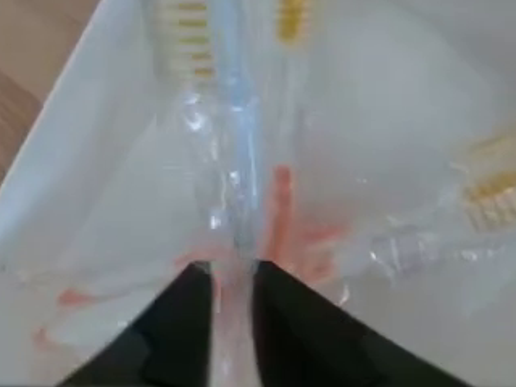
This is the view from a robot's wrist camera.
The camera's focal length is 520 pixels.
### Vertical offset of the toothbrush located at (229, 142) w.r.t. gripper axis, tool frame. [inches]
up by 0.4

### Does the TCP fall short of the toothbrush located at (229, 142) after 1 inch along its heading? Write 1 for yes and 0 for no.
1

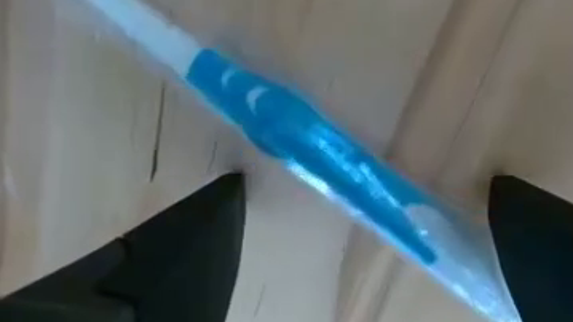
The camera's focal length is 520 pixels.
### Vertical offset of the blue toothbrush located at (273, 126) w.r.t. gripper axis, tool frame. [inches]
up by 0.6

